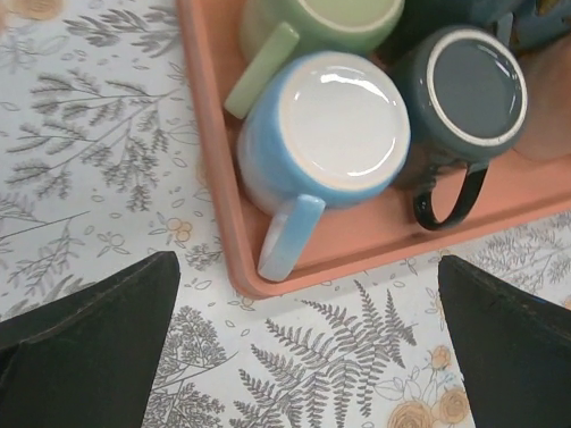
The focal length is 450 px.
### how far to the light blue mug seen at x=324, y=134 from the fingertips
No need to be exact. Don't use digits.
Four inches.

